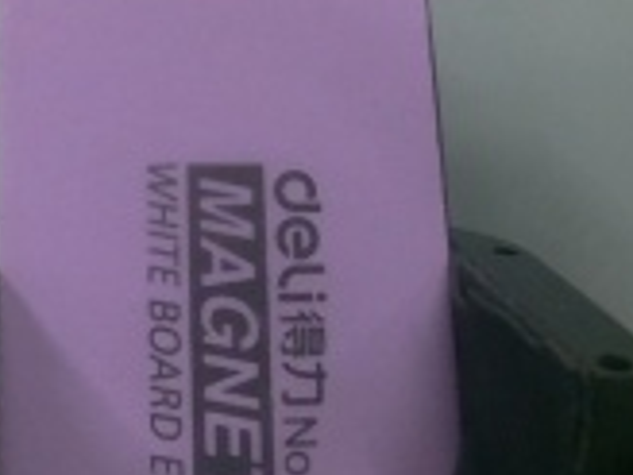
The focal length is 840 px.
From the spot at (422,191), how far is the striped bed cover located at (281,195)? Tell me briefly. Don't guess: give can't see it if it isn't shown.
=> can't see it
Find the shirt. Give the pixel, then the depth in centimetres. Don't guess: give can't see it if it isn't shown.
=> can't see it
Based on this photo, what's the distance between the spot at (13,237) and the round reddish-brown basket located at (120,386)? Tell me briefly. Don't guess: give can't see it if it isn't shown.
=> can't see it
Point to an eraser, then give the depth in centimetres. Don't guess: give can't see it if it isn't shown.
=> (221,295), 8.7 cm
